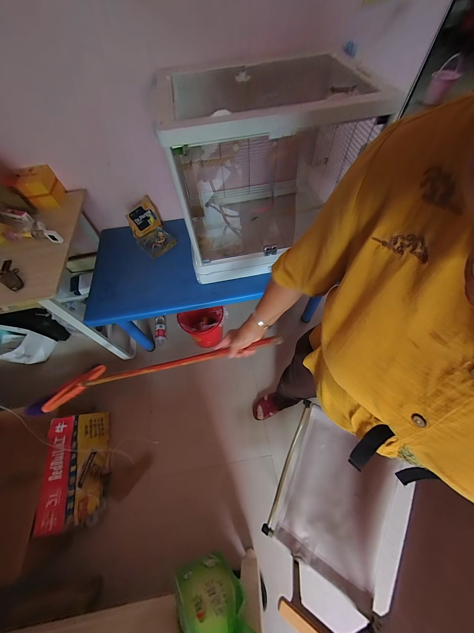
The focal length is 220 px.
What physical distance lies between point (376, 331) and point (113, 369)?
1.36m

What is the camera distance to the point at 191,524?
975 mm

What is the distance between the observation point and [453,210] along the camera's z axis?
0.17 meters

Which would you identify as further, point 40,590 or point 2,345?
point 2,345

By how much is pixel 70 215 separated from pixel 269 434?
4.319 ft

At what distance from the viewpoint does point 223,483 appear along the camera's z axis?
1065mm

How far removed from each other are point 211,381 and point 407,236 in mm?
1217

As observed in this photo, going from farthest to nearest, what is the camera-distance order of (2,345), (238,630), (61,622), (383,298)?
(2,345) > (61,622) > (238,630) > (383,298)

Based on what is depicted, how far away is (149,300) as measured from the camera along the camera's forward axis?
3.189ft

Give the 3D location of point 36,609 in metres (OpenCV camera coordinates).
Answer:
(-0.683, 0.998, 0.752)

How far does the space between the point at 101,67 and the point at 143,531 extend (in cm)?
171.8

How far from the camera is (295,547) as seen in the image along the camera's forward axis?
0.73 metres

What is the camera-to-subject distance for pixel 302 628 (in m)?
0.54

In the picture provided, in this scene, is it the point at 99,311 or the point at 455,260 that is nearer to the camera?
the point at 455,260

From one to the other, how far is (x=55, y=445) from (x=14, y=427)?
0.868 feet

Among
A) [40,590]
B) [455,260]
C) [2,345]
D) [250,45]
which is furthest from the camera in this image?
[2,345]

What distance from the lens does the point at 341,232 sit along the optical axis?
255mm

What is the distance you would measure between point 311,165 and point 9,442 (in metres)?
1.76

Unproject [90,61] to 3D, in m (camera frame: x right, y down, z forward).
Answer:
(-0.343, -0.597, 0.518)

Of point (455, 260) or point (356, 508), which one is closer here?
point (455, 260)

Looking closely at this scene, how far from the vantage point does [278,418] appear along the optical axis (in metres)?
1.14

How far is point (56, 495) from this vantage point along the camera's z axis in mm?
832

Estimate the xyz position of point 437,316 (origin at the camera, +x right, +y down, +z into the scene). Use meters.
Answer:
(0.180, 0.000, 0.197)
